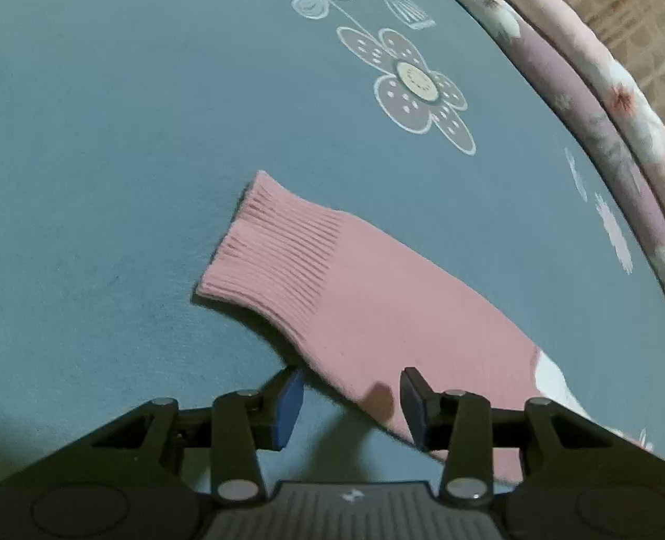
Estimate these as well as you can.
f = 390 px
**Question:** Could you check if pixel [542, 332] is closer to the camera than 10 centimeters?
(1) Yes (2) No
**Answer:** 2

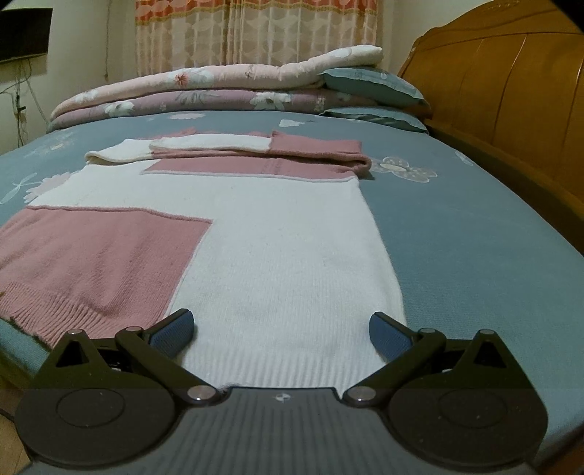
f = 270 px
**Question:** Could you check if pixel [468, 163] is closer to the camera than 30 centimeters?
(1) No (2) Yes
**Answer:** 1

